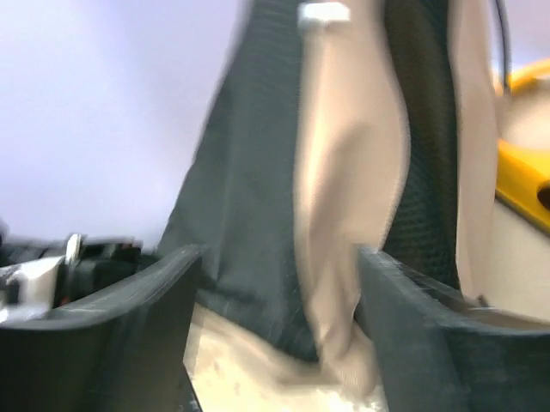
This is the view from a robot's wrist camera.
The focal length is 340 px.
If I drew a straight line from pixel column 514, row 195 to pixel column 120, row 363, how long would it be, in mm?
Around 463 mm, point to point.
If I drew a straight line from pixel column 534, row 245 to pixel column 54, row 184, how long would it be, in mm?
Around 812 mm, point to point.
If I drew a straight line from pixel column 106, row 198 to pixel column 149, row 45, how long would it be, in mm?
Around 336 mm, point to point.
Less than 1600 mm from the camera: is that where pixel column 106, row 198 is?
yes
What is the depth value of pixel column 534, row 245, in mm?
Pixel column 534, row 245 sits about 391 mm away.
